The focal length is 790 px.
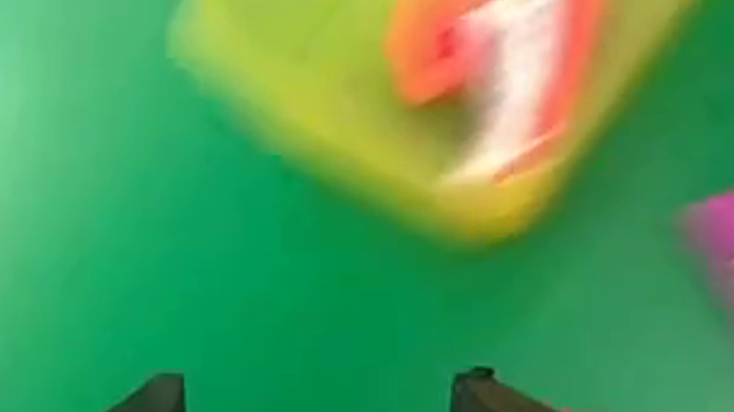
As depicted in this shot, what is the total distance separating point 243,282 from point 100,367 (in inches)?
2.47

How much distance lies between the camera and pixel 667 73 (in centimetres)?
28.9

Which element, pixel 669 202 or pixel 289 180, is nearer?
pixel 669 202

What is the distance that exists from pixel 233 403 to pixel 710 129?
0.599 ft

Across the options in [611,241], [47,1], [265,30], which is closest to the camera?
[611,241]

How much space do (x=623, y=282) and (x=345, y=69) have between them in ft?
0.418

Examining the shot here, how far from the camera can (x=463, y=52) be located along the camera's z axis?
27.3cm

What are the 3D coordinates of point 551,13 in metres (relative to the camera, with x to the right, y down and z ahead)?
(0.057, -0.060, 0.266)

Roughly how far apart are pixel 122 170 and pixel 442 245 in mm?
133

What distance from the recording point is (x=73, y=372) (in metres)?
0.280

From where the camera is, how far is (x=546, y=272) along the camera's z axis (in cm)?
26.7

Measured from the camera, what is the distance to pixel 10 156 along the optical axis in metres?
0.325

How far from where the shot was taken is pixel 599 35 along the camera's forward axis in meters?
0.297

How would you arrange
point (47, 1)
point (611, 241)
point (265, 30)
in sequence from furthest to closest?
point (47, 1)
point (265, 30)
point (611, 241)

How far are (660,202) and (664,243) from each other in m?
0.014

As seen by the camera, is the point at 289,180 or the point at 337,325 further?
the point at 289,180

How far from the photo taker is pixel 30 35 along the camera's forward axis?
35.0 centimetres

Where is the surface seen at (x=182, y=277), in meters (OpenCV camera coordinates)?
(-0.070, 0.027, 0.288)

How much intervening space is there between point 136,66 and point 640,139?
0.200 m

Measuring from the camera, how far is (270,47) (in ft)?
0.973

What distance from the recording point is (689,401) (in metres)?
0.244

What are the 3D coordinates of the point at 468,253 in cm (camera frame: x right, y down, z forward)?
(3.3, 1.7, 27.3)

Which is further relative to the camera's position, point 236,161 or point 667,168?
point 236,161
